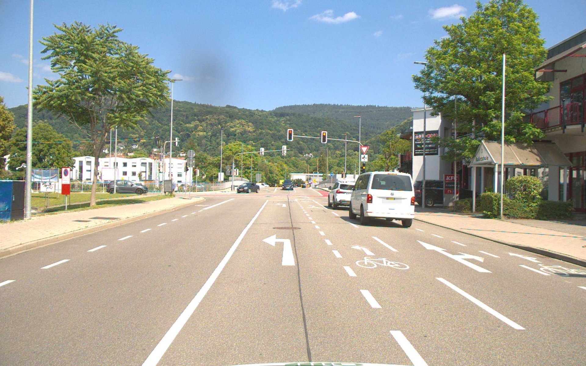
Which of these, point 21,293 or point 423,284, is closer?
point 21,293

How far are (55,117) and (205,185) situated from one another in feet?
156

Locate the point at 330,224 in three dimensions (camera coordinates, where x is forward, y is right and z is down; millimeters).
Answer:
(17149, 1150, 1493)

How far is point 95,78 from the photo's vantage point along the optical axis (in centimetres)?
2236

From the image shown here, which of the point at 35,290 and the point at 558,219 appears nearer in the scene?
the point at 35,290

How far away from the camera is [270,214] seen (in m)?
21.5

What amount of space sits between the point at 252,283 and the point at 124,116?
1854 cm

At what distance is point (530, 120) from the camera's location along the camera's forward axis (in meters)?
25.8

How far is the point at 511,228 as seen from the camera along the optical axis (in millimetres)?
17516

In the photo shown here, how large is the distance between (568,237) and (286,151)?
56225 millimetres

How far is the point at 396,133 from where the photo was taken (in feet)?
194

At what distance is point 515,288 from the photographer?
7501mm

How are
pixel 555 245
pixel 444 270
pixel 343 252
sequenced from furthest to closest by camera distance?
pixel 555 245, pixel 343 252, pixel 444 270

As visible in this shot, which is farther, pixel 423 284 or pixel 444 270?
pixel 444 270

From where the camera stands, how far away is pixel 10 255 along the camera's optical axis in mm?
9938

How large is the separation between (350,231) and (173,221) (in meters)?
6.79

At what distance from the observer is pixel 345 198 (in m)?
28.2

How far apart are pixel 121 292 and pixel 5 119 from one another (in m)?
39.6

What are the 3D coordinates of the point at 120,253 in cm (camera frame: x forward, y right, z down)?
(1021, -367, 146)

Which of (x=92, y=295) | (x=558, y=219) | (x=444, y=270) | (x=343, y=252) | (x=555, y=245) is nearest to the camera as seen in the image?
(x=92, y=295)

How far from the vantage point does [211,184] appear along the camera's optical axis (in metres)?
73.4

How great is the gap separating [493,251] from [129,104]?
59.8 ft

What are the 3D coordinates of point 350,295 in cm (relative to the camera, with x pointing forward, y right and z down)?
(667, 71, 149)
